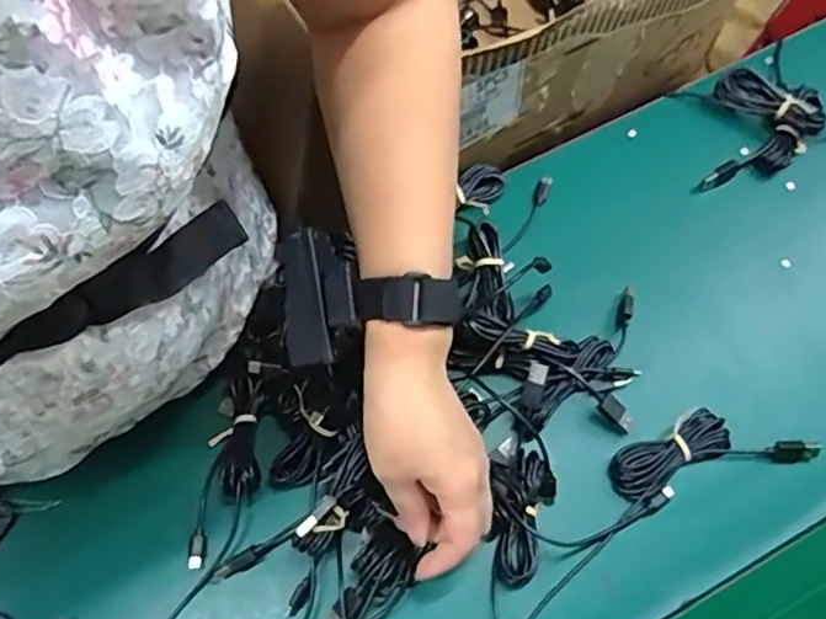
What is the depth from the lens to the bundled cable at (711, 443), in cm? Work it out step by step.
Edges: (615, 492), (817, 444)
True size parallel to the image plane ≈ 14.7 cm
Size in pixels = √((817 - 615)² + (492 - 444)²) = 208 px
Focal length ≈ 710 px
Depth = focal length × true size / size in pixels = 710 × 14.7 / 208 = 50.2 cm
